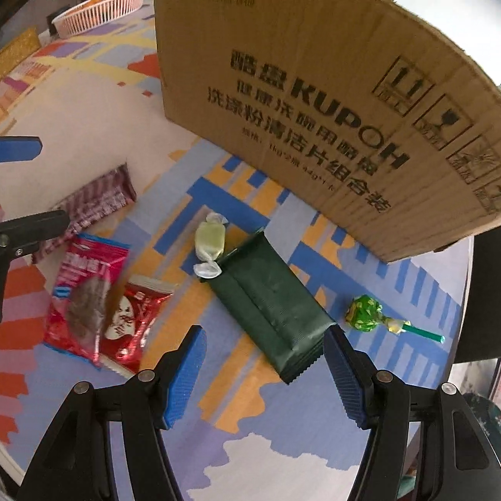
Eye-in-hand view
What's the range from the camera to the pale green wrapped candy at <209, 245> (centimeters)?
About 13.9cm
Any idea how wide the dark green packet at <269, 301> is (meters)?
About 0.047m
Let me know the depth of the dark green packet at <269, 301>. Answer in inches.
About 5.6in
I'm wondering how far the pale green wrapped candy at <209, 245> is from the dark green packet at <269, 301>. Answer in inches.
About 2.0in
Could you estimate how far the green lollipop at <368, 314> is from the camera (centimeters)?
About 14.3cm
